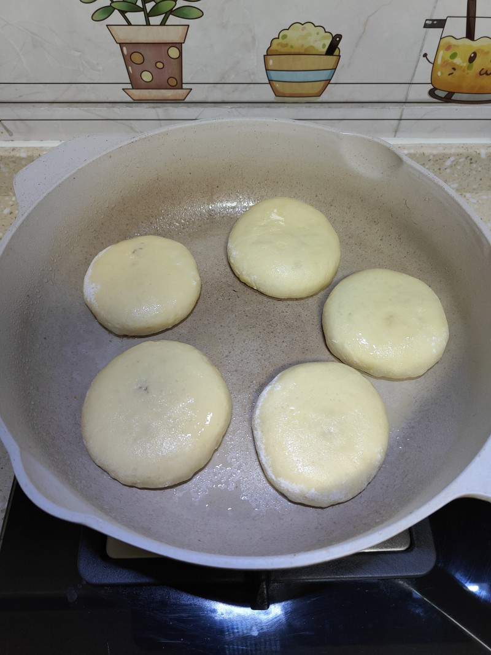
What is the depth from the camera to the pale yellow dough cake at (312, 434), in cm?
29.4
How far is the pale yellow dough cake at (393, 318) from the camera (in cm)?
32.6
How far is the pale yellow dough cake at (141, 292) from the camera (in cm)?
33.6
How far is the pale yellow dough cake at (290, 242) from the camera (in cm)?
35.0
